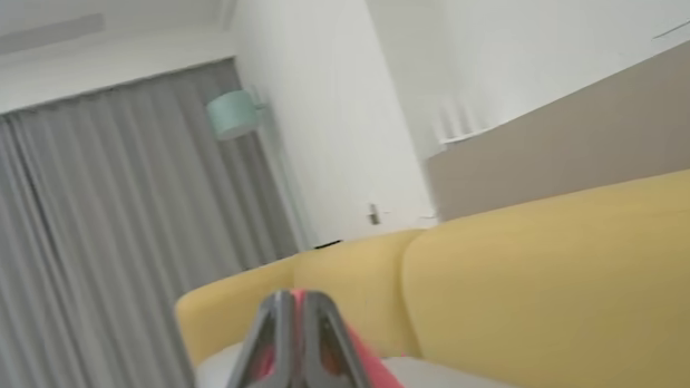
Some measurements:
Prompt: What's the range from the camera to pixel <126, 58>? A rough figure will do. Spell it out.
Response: Three hundred sixty-two centimetres

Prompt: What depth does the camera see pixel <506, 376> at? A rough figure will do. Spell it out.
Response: One hundred twenty-two centimetres

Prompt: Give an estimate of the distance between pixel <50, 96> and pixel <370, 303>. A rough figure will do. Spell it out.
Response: Two hundred seventy centimetres

